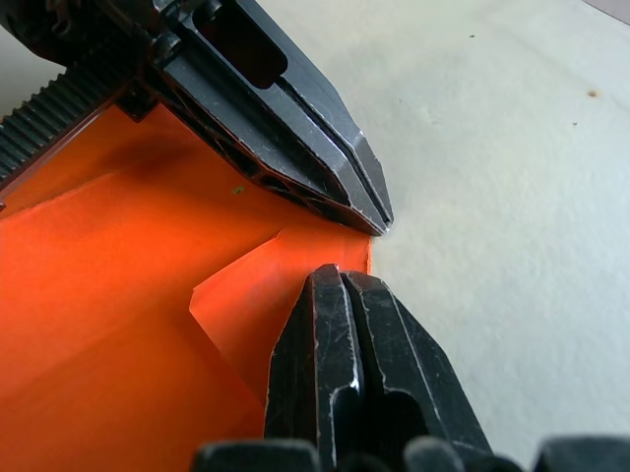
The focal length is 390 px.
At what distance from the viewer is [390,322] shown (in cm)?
7.0

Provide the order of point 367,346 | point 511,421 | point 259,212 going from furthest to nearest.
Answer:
point 259,212 > point 511,421 > point 367,346

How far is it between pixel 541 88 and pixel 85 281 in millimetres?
166

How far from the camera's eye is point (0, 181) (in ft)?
0.283

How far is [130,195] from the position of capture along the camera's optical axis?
0.113 m

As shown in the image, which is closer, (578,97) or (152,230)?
(152,230)

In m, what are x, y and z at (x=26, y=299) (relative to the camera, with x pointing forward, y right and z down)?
(0.096, -0.073, 0.017)

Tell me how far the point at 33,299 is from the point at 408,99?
13.4 centimetres

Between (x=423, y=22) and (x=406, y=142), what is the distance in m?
0.070

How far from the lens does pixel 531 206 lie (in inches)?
4.63

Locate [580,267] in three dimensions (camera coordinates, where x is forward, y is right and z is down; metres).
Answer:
(0.105, 0.073, 0.010)

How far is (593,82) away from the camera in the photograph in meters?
0.144

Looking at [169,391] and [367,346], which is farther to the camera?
[169,391]

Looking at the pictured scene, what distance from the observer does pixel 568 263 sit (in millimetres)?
106

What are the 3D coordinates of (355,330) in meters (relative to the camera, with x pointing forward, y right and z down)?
(0.070, 0.007, 0.018)

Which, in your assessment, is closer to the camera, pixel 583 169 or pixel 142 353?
pixel 142 353

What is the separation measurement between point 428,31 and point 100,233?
0.489 feet

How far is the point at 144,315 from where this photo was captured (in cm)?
9.7

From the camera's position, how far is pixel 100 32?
0.302ft

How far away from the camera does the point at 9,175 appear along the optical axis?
0.087m

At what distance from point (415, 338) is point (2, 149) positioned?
0.325ft

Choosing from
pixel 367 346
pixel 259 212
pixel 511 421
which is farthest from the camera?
pixel 259 212

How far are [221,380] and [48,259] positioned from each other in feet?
0.194
